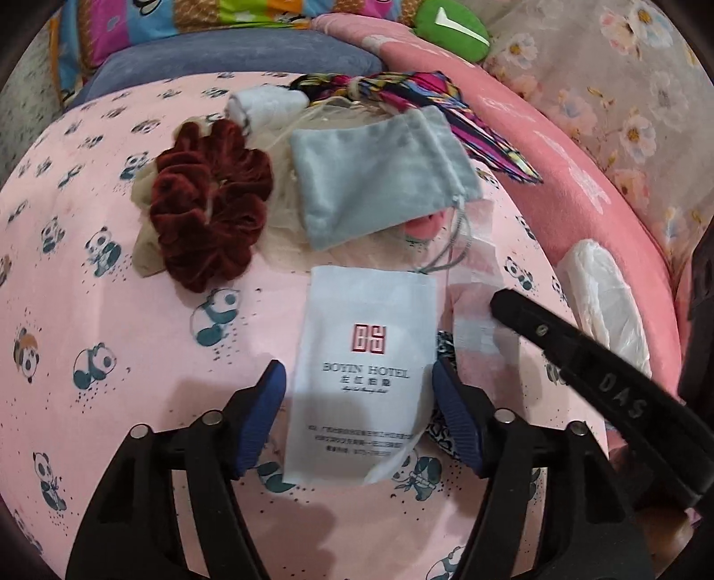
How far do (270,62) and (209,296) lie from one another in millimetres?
545

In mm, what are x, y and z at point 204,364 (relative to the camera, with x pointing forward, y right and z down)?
(111, -72, 35)

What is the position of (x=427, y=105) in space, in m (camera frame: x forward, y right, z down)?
(0.145, 0.045, -0.119)

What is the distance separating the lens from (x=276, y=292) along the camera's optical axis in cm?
14.0

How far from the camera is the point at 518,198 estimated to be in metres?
0.419

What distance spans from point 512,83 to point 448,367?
1.285m

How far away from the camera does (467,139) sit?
0.142 metres

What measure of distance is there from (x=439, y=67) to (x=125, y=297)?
695mm

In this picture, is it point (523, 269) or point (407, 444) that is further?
point (523, 269)

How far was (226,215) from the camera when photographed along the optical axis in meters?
0.123

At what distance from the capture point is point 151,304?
114mm

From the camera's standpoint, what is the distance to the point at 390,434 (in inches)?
4.61

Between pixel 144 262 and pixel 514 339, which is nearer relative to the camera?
pixel 144 262

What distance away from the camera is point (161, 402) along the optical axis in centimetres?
9.5

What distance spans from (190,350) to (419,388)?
0.369 feet

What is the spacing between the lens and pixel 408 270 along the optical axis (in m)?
0.173

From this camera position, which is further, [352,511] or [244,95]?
[244,95]

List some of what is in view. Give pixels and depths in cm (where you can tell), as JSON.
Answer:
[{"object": "grey-blue drawstring pouch", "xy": [375, 178], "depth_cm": 13.7}, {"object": "pink panda sheet", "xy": [111, 312]}, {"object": "dark red scrunchie", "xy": [209, 209]}, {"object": "wrapper", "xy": [473, 312], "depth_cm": 15.6}, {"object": "white hotel packet", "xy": [361, 370], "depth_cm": 12.7}]
